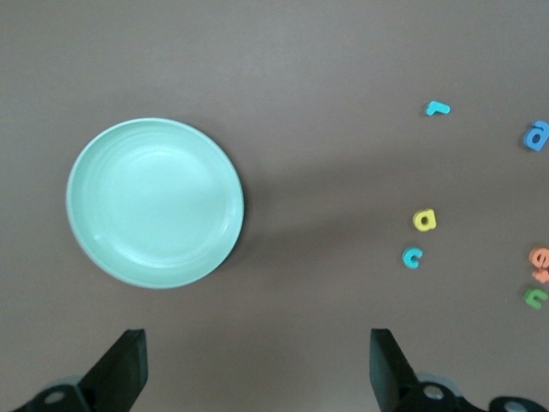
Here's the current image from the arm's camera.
Depth to the plate at [155, 194], please.
about 0.446m
Looking at the wrist camera feed, what's the up/down separation between the plate at [155, 194] and the gripper's pointing line?
0.036m up
Quick one: lateral offset from the jaws to the plate at [155, 194]?
0.141m to the left
